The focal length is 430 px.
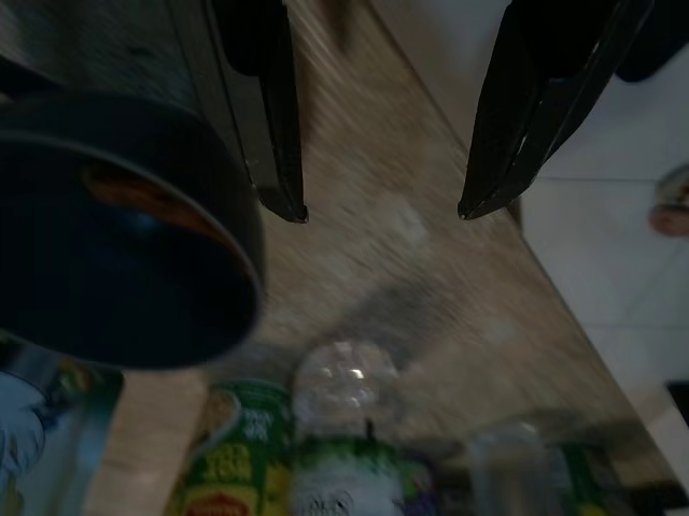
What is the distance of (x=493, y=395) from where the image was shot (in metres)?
0.286

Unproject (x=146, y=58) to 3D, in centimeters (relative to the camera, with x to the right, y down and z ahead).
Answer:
(-6.0, -6.4, 13.1)

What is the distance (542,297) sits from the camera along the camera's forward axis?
214 millimetres

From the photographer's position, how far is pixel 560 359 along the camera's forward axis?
254mm

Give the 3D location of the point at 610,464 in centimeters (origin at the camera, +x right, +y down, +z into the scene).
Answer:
(21.6, 16.0, 33.4)

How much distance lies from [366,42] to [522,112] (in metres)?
0.072

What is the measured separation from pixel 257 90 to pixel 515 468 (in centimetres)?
33.8

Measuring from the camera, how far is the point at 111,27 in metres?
0.125

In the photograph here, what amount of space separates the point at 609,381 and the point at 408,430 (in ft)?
0.476

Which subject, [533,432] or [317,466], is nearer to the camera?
[317,466]

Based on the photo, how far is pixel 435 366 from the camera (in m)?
0.263

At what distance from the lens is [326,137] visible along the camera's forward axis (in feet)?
0.492

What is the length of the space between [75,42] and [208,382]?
212 mm

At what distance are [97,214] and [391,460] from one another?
0.175m

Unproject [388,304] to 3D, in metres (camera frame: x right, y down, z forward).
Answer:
(0.024, 0.021, 0.221)

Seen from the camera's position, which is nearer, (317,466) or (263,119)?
(263,119)

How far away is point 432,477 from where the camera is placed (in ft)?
1.141

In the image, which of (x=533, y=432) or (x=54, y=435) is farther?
(x=533, y=432)

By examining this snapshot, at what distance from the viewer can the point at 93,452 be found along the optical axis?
0.243m

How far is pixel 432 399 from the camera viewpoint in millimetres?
294

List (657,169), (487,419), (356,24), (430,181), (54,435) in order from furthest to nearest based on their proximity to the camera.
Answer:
(657,169), (487,419), (54,435), (430,181), (356,24)

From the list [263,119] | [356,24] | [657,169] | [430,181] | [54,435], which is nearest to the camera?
[263,119]

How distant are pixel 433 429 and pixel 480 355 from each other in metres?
0.106
